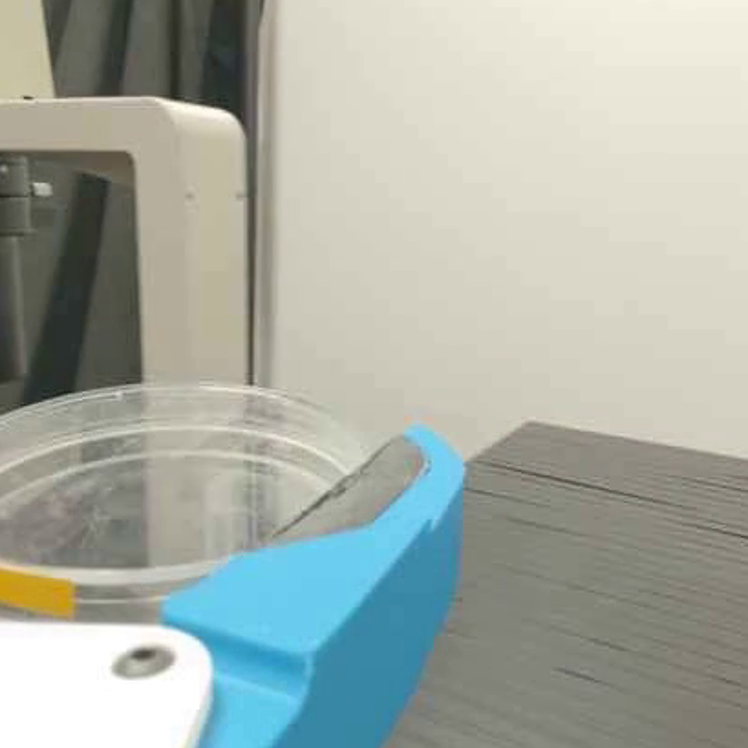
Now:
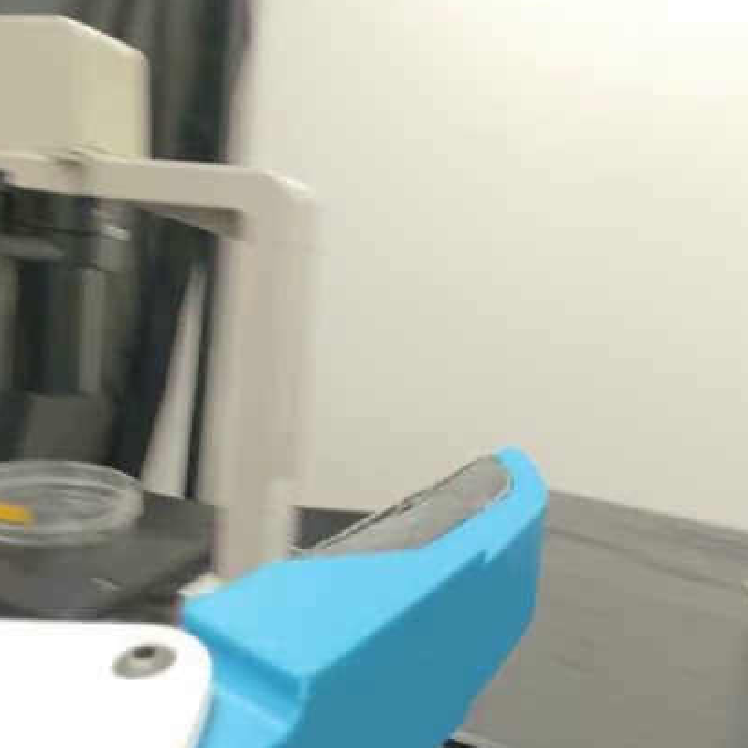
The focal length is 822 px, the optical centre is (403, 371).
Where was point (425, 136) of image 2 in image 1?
[463, 44]
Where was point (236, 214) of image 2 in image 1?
[130, 157]
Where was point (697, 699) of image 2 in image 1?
[736, 719]
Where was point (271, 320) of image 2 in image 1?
[179, 285]
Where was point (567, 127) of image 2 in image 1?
[622, 17]
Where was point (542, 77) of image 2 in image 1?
out of view
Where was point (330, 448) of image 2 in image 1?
[383, 391]
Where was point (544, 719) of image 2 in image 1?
out of view
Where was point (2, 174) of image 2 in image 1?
out of view
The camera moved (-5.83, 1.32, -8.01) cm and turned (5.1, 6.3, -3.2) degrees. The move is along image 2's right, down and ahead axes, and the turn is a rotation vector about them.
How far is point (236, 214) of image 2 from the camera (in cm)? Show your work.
Same point in image 1: (130, 157)
Lens distortion: small
Corrected for the turn = (130, 157) rotated by (-5.1, -6.3, 3.2) degrees = (43, 209)
Parallax in x = 43 - 236 = -193 px
Pixels from centre = 43 - 403 = -360 px
Depth = (focal length × move right - pixels from centre × move ahead) / parallax = (822 × (-5.83) - (-360) × (-8.01)) / (-193) = (-4792.26 - 2883.6) / (-193) = -7675.86 / (-193) = 39.8 cm
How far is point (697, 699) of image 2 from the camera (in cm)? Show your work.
Same point in image 1: (736, 719)
Lens distortion: small
Corrected for the turn = (736, 719) rotated by (-5.1, -6.3, 3.2) degrees = (625, 810)
Parallax in y = 810 - 699 = 111 px
Pixels from centre = 810 - 371 = 439 px
Depth = (focal length × move down - pixels from centre × move ahead) / parallax = (822 × 1.32 - 439 × (-8.01)) / 111 = (1085.04 - (-3516.39)) / 111 = 4601.43 / 111 = 41.5 cm
